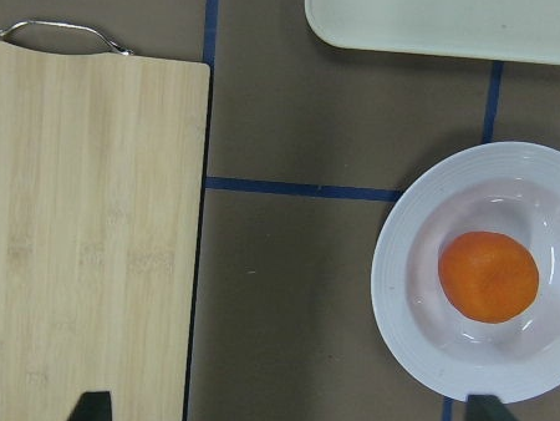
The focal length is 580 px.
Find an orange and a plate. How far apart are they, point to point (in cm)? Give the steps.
Orange: at (488, 272), depth: about 44.8 cm
Plate: at (524, 191), depth: about 48.2 cm
Gap in the image plane: about 7.8 cm
Depth gap = 48.2 - 44.8 = 3.4 cm
Total distance = sqrt(gap in the image plane^2 + depth gap^2) = sqrt(7.8^2 + 3.4^2) = 8.5 cm
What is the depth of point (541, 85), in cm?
49.1
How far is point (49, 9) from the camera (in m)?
0.46
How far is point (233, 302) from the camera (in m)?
0.50
